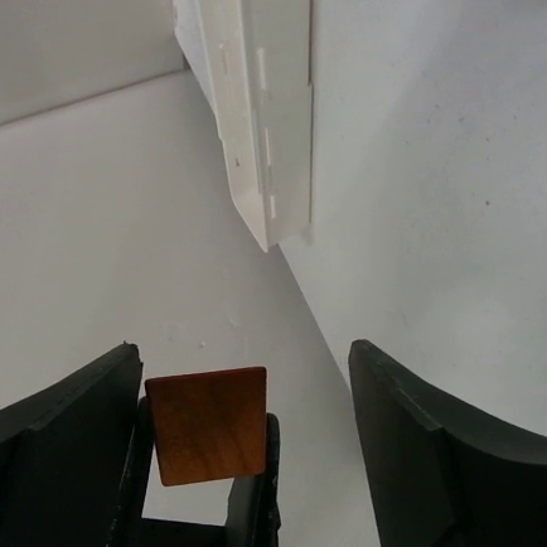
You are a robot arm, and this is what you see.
(1) How far to the side of the end effector does the orange-brown wood block lie? (Unit: meters)
Solution: 0.009m to the left
